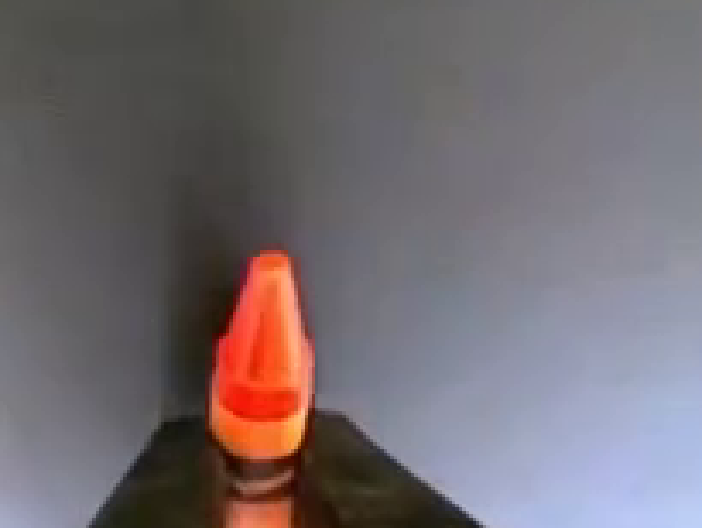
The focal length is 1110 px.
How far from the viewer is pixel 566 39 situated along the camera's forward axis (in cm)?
9.2

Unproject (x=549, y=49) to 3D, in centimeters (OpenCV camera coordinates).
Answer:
(1.5, -1.7, 9.2)

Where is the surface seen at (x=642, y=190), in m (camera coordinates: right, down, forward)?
(0.025, -0.006, 0.105)

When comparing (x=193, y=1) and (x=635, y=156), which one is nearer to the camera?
(x=193, y=1)

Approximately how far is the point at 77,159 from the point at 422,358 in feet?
0.138

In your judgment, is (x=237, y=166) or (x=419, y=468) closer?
(x=237, y=166)

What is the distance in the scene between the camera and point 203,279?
9.9 centimetres

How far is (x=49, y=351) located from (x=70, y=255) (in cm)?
1.2

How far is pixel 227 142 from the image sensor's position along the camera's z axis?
0.091 meters

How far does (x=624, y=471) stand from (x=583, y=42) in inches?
2.33

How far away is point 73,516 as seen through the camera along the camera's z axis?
4.63 inches

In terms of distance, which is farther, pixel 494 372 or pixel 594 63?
pixel 494 372

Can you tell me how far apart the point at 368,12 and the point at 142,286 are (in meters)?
0.031

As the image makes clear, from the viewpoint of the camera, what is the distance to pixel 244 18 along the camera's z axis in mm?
84

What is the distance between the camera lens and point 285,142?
9.2cm

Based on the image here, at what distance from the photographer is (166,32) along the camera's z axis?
8.3cm

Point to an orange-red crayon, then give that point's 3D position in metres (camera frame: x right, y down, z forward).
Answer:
(251, 368), at (-0.009, 0.009, 0.097)

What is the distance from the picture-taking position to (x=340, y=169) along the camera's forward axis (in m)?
0.095
